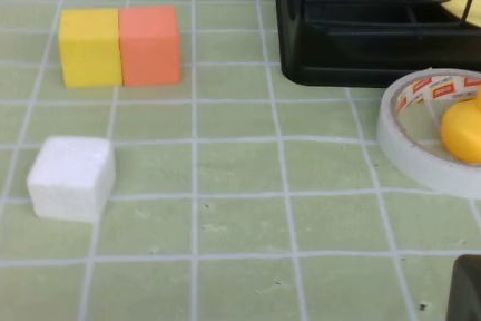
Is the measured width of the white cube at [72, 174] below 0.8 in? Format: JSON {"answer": false}
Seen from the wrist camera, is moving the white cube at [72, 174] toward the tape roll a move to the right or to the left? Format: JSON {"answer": "right"}
